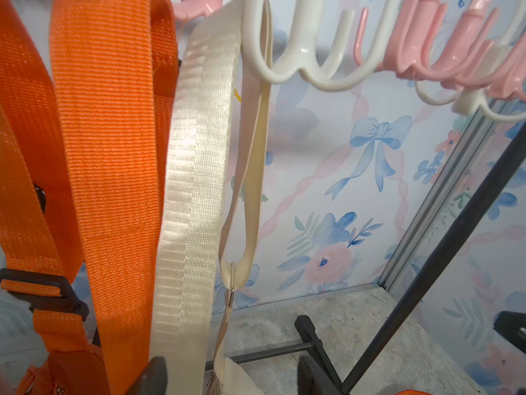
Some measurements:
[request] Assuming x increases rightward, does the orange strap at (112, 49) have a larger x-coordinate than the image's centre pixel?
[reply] no
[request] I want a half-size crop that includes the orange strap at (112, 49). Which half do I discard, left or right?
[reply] right
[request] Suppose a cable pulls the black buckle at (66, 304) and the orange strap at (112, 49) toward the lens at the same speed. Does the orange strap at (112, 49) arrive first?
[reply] yes
